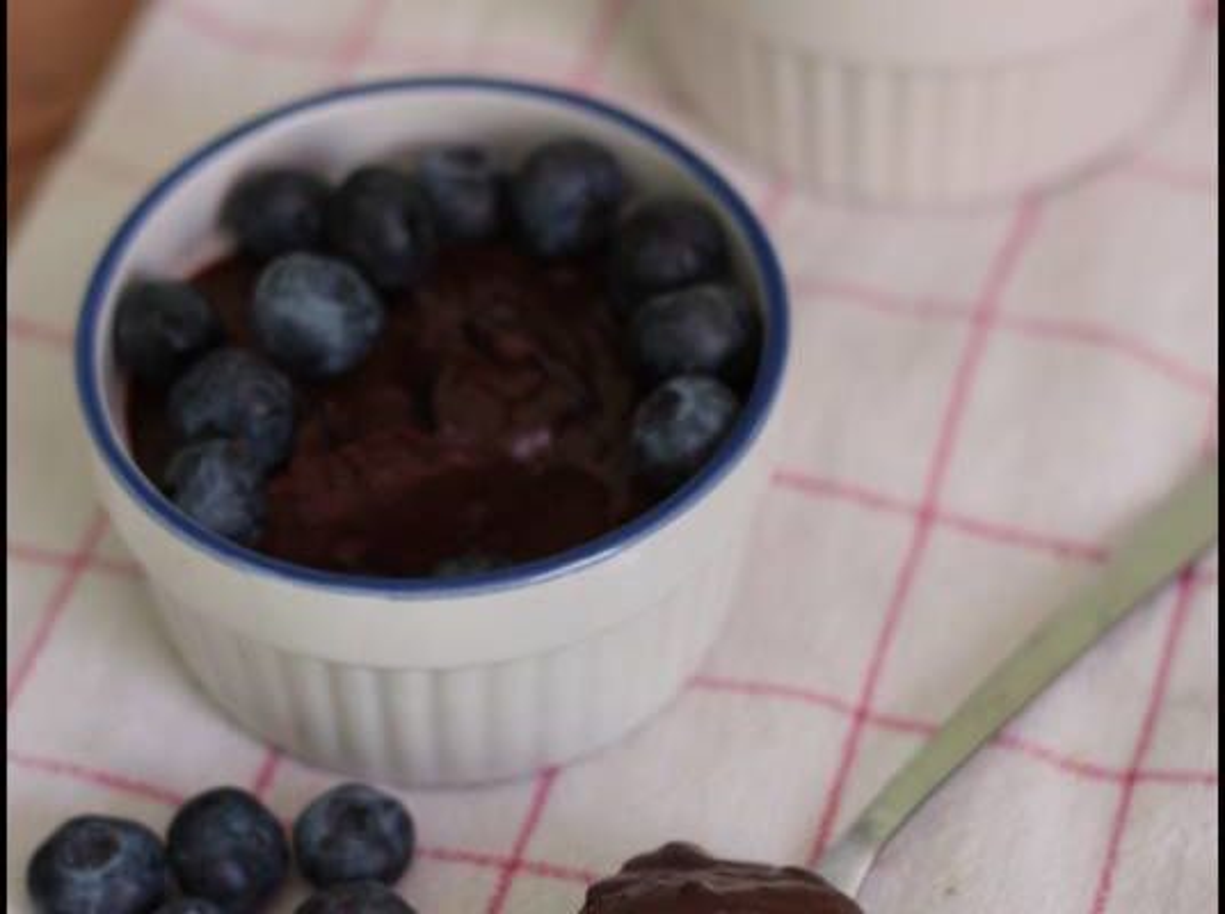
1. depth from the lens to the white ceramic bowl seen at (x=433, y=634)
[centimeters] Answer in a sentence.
The white ceramic bowl seen at (x=433, y=634) appears at a camera distance of 43.3 centimeters.
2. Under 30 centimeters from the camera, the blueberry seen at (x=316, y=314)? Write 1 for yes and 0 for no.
0
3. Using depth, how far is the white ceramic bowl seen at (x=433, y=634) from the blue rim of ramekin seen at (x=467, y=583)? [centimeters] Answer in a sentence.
The real-world distance between the white ceramic bowl seen at (x=433, y=634) and the blue rim of ramekin seen at (x=467, y=583) is approximately 0.9 centimeters.
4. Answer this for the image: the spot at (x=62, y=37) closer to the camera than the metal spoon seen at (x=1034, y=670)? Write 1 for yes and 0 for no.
0
